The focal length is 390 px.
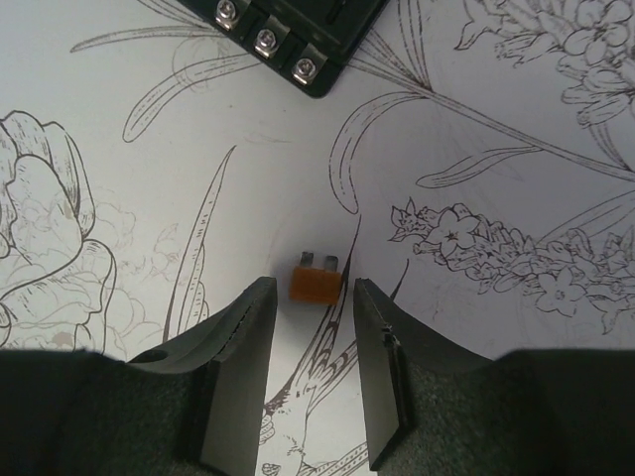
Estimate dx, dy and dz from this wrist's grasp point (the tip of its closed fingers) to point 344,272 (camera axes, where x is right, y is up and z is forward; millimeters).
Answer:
(15, 5, 5)

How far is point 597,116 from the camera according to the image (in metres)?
0.140

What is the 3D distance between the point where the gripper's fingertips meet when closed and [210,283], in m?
0.038

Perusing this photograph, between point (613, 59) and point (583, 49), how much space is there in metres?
0.011

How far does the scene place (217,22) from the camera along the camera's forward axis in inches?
5.03

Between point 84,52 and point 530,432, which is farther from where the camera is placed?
point 84,52

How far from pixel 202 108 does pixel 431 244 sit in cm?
9.9

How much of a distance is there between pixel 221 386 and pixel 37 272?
130mm

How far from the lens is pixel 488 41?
0.440 ft

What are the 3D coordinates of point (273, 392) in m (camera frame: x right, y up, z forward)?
(-0.020, -0.065, 0.166)

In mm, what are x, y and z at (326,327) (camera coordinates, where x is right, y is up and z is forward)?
(3, -36, 159)

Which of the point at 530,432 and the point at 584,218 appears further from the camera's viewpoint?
the point at 584,218

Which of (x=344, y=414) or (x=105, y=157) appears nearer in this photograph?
(x=105, y=157)

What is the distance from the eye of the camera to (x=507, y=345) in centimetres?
16.1

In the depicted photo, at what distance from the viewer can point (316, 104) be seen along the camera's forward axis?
0.456ft

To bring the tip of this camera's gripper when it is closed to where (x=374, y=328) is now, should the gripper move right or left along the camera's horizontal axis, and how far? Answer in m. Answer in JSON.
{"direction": "right", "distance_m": 0.019}

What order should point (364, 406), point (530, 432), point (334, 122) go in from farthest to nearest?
point (334, 122) → point (364, 406) → point (530, 432)

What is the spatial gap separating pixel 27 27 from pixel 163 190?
0.070 metres

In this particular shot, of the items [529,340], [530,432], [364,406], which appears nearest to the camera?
[530,432]

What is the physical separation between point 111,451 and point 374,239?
4.77 inches

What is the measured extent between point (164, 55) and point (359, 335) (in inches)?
4.66

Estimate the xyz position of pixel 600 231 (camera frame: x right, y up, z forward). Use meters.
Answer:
(0.109, 0.003, 0.150)

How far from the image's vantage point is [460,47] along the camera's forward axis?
135mm

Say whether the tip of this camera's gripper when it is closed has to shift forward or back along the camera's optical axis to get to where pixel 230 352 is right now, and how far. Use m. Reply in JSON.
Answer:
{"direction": "back", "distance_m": 0.072}

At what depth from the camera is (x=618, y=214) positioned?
0.149 m

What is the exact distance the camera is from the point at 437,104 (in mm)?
139

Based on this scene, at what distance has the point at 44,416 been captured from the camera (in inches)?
1.23
